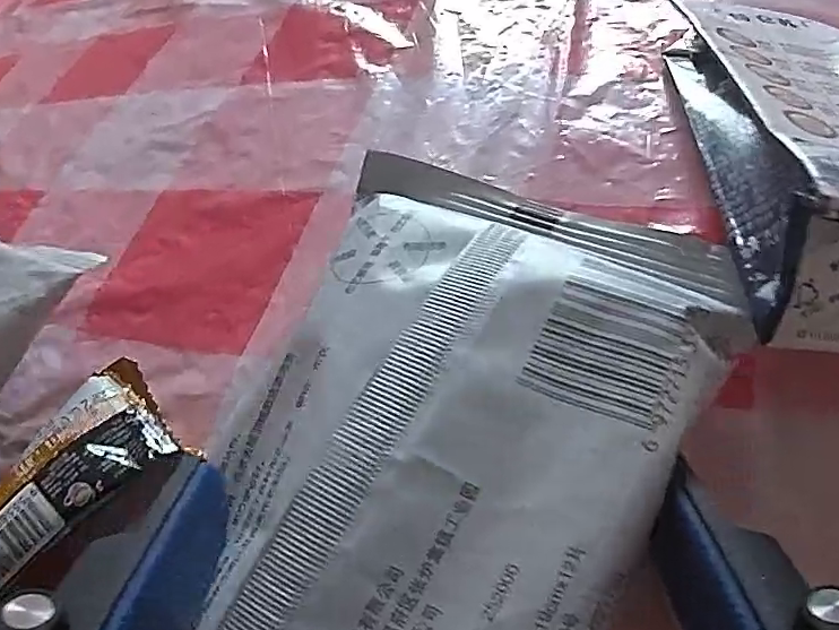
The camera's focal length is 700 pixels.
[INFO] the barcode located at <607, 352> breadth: 1.0 inches
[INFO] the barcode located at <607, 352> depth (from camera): 4.5 inches
